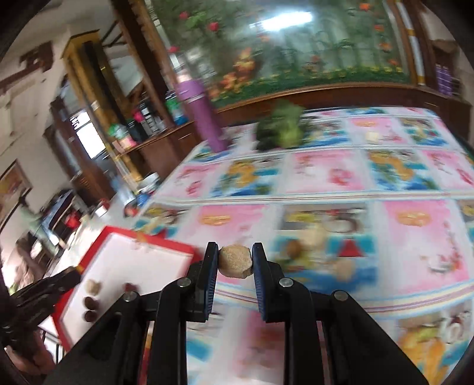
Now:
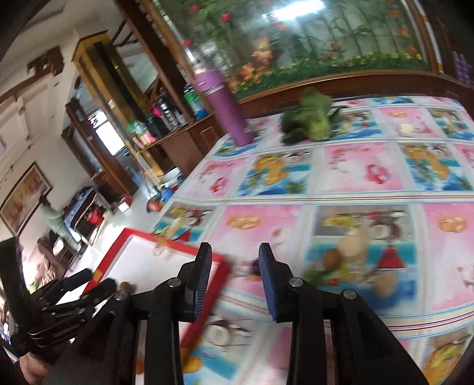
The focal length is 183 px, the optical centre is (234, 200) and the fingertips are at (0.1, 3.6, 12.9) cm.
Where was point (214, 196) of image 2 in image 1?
[189, 197]
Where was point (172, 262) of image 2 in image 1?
[149, 256]
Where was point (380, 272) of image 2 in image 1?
[339, 260]
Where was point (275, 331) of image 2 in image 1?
[245, 313]
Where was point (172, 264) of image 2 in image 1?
[149, 258]
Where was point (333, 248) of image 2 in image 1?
[295, 240]
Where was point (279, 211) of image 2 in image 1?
[248, 209]
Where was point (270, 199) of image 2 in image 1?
[241, 199]
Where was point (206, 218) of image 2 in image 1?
[182, 217]
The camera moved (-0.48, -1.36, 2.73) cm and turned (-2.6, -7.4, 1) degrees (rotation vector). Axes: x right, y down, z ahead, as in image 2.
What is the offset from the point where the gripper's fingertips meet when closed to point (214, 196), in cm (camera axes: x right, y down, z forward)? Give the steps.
In image 1: (189, 197)
Lens distortion: small
Without the rotation = (189, 197) rotated by (2.6, 7.4, -1) degrees = (213, 189)
Shift in y = 189 − 196 = -7 px, too small to triangulate
Depth by eye ≈ 34.5 cm
Right of the camera = (x − centre x) × depth / focal length = (214 − 234) × 34.5 / 183 = -3.8 cm
Down from the camera = (y − centre y) × depth / focal length = (196 − 200) × 34.5 / 183 = -0.8 cm
Offset = (right, down, depth) − fingertips = (-3.8, -0.8, 34.5) − (0.1, 3.6, 12.9) = (-3.9, -4.4, 21.6) cm
Between the fingers? no
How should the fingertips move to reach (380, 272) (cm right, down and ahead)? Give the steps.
In image 1: (339, 260)
Lens distortion: too large to triangulate
Depth by eye ≈ 11.9 cm
Right of the camera ≈ 13.5 cm
Down from the camera ≈ 6.7 cm
Offset = (right, down, depth) − fingertips = (13.5, 6.7, 11.9) − (0.1, 3.6, 12.9) = (13.4, 3.1, -1.0) cm
Between the fingers? no
